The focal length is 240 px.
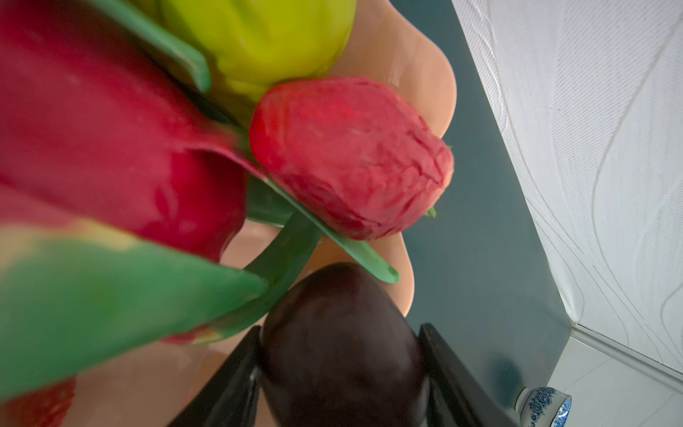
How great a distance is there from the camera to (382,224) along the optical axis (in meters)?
0.072

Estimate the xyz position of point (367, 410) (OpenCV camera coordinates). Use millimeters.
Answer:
(8, 53, 67)

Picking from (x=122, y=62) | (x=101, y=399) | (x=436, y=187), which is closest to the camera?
(x=122, y=62)

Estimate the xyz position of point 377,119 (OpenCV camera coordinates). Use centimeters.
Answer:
(1.0, -2.2, 6.3)

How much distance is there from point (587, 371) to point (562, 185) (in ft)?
1.888

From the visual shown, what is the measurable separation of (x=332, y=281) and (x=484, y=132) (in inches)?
9.28

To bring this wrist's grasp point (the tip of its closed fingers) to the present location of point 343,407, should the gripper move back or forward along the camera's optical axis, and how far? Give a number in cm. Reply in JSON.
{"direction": "back", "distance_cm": 2.7}

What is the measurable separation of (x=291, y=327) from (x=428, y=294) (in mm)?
210

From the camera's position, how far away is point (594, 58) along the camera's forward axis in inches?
6.70

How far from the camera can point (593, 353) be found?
560mm

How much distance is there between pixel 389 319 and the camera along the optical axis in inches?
3.19

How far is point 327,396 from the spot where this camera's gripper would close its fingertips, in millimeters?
26

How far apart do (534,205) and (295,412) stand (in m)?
0.379

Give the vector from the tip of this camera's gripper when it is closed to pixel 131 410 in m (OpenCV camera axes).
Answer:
(-0.084, 0.027, 0.004)

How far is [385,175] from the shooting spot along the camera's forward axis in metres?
0.063

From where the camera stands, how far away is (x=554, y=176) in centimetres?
26.9

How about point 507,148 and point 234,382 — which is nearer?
point 234,382

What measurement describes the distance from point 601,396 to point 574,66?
726 mm

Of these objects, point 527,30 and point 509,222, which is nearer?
point 527,30

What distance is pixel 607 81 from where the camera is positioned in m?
0.176

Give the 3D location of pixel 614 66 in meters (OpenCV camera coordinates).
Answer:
(0.194, -0.093, 0.167)

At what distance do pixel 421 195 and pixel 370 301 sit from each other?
0.124 feet

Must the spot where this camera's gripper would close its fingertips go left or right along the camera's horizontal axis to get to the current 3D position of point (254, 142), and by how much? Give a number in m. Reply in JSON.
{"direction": "left", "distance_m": 0.019}

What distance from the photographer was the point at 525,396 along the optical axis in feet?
1.540

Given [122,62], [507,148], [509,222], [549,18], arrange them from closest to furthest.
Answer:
[122,62], [549,18], [507,148], [509,222]

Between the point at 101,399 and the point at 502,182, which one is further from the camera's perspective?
the point at 502,182

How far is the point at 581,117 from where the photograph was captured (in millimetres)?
205
